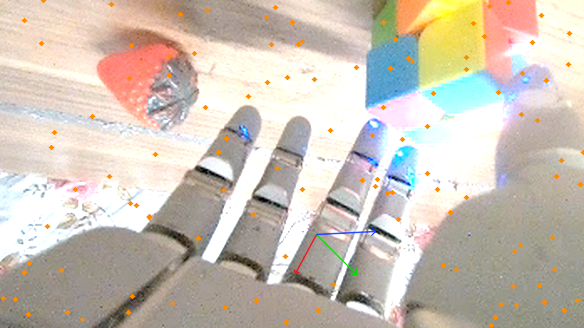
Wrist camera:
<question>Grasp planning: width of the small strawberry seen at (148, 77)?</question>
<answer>0.041 meters.</answer>
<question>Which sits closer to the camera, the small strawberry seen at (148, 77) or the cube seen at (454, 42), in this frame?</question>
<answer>The cube.</answer>
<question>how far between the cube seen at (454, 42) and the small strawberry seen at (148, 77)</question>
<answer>0.143 meters.</answer>
